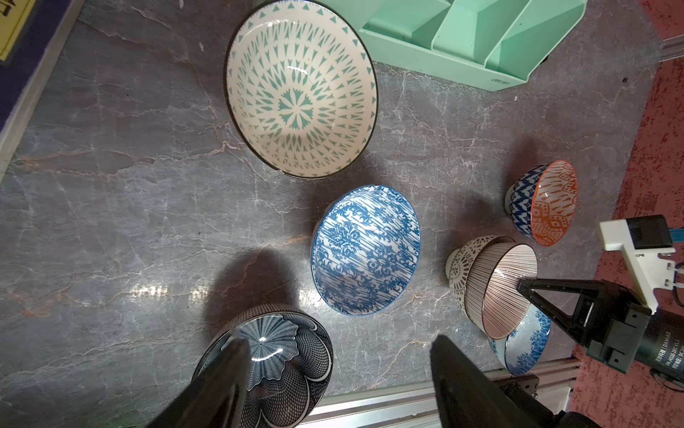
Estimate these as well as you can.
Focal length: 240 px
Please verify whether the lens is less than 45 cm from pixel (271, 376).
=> Yes.
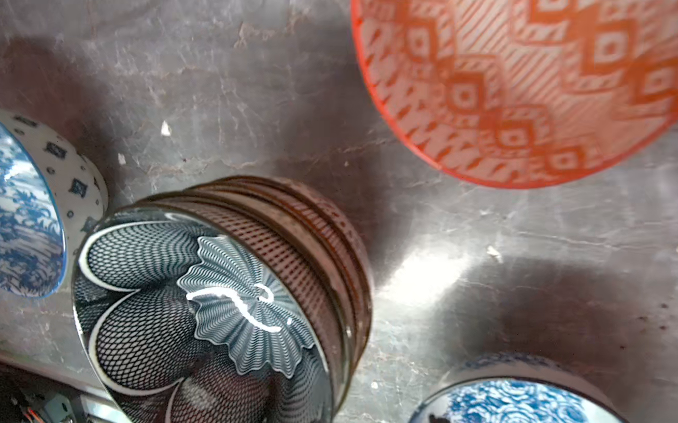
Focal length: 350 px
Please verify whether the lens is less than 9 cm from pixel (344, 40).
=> No.
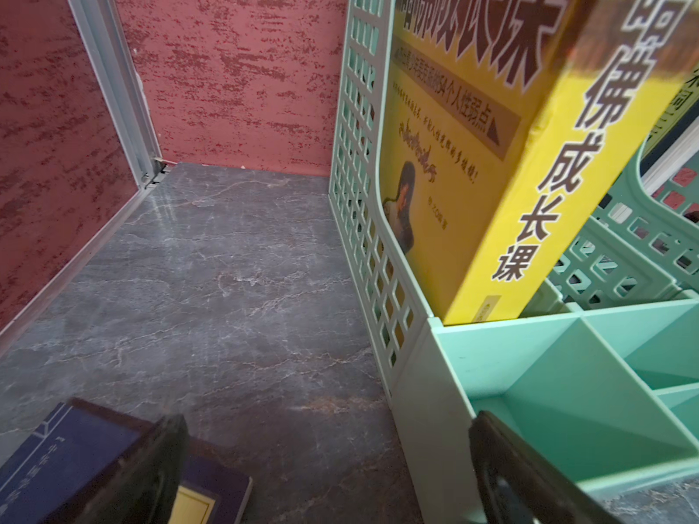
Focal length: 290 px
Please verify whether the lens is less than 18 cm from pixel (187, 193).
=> No.
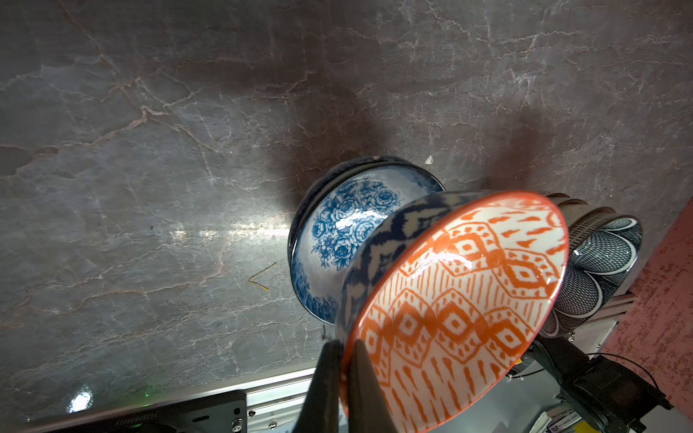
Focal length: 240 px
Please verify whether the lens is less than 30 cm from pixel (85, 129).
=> Yes.
